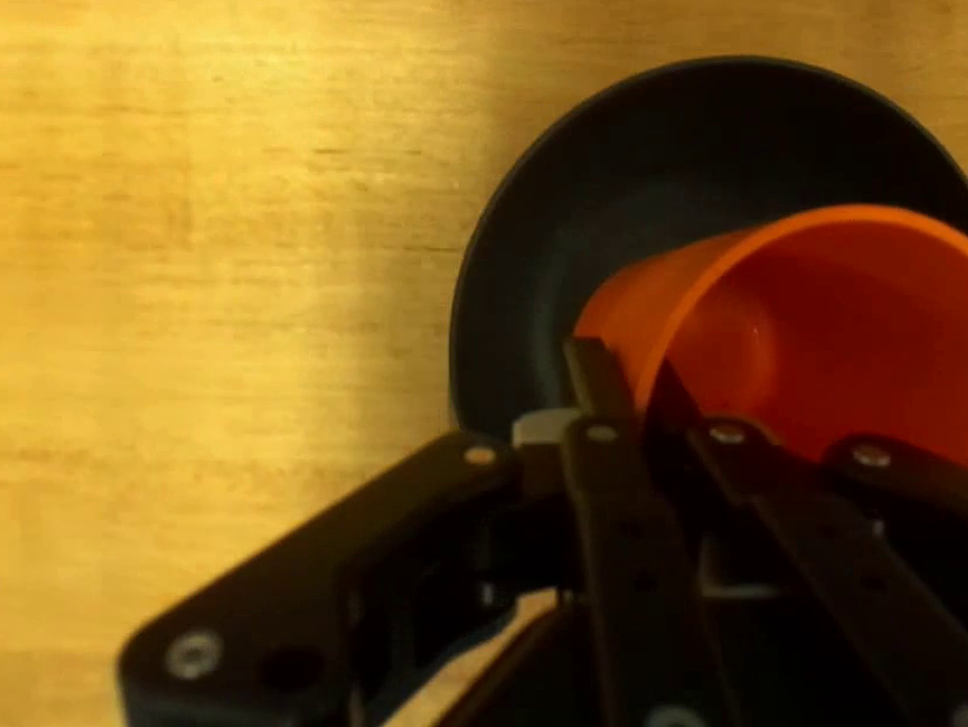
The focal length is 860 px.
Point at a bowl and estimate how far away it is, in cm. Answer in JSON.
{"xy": [705, 135], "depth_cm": 28.1}
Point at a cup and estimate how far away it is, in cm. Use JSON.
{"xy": [865, 338], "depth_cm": 21.0}
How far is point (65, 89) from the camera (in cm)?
31.1
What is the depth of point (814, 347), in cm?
22.9
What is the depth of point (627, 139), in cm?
27.4
